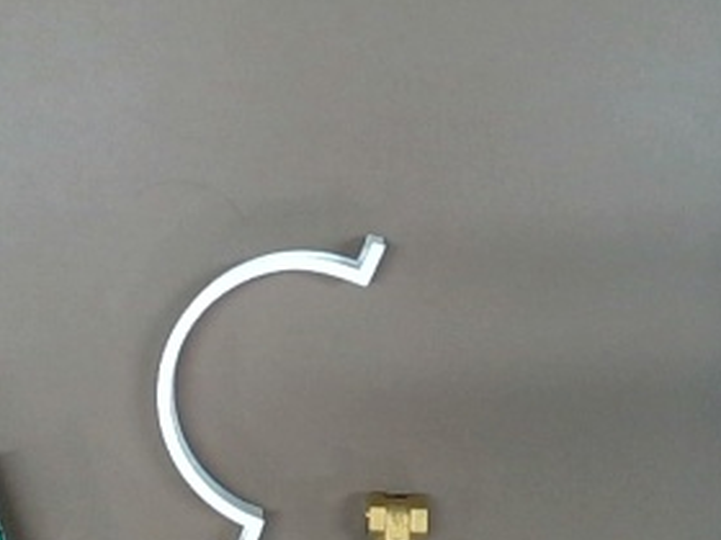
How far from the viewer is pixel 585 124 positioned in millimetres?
590

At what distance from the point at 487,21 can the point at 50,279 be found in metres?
0.29

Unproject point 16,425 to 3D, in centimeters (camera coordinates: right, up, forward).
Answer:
(-20.4, -9.2, 57.2)

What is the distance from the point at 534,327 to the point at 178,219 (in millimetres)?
217

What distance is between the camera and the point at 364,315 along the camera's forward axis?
587mm

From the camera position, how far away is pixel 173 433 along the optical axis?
1.838 ft

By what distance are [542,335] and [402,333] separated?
0.268ft

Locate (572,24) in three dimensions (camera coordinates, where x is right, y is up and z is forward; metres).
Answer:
(0.119, 0.140, 0.584)

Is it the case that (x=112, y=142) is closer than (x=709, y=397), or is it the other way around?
(x=112, y=142)

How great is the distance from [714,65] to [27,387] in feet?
1.44

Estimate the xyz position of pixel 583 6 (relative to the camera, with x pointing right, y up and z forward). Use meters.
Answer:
(0.124, 0.150, 0.583)

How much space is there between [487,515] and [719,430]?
14.6cm

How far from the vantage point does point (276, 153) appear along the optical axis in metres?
0.57

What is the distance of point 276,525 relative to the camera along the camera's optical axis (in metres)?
0.59

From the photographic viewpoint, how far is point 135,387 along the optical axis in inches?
22.72

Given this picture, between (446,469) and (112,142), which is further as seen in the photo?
(446,469)

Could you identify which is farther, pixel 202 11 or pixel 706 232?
pixel 706 232

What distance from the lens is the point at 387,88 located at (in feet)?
1.89

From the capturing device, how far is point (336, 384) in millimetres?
589

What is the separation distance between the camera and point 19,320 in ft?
1.86

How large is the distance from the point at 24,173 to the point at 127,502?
0.20 meters
